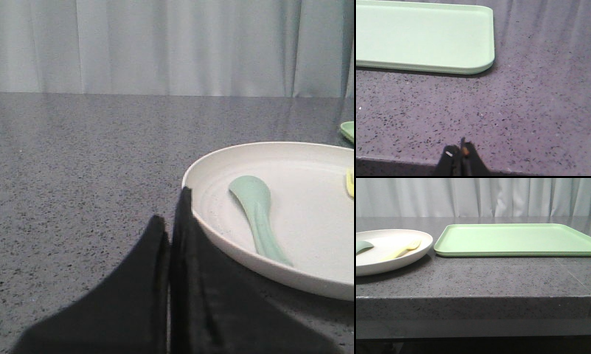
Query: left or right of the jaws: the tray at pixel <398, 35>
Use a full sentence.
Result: With respect to the fingers, the tray at pixel <398, 35> is located on the left.
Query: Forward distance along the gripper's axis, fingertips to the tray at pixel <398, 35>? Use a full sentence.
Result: The axial distance from the jaws to the tray at pixel <398, 35> is 279 millimetres.
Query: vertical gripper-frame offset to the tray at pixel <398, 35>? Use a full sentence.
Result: To bring the jaws onto the tray at pixel <398, 35> vertically in the wrist view, the gripper should travel 31 millimetres up.
